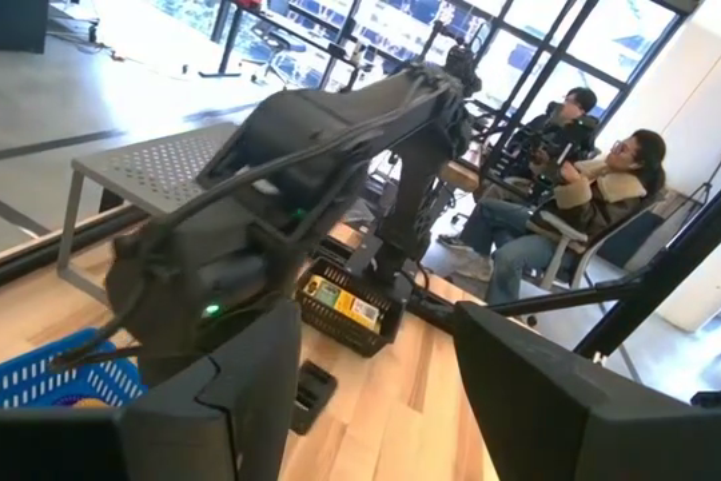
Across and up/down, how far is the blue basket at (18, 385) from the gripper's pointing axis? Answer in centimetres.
Left 27.9 centimetres, down 17.4 centimetres.
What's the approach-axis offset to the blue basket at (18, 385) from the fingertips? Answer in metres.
0.194 metres.
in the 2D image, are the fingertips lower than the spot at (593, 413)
No.
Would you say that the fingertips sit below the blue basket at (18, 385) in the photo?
No.
